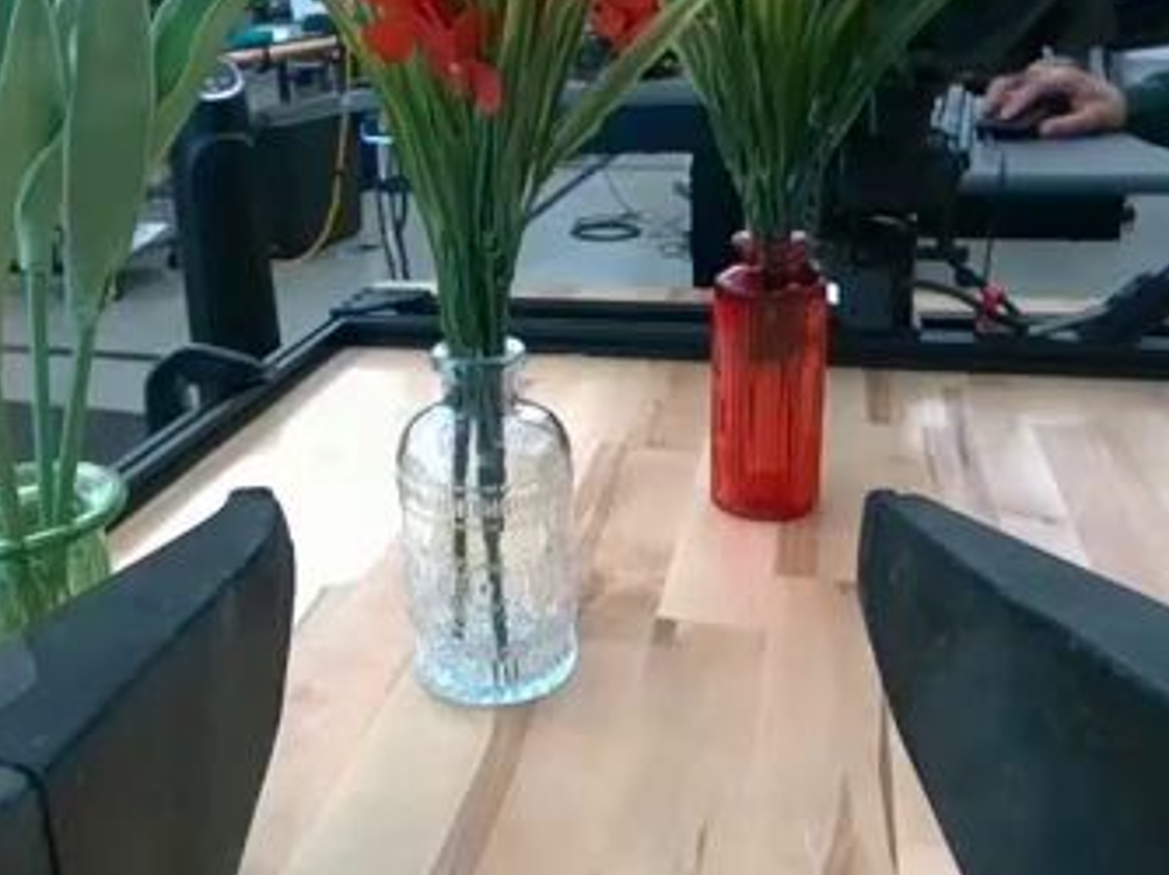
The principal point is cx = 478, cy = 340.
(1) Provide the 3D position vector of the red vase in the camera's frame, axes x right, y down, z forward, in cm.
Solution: 11.7, -1.1, 46.0
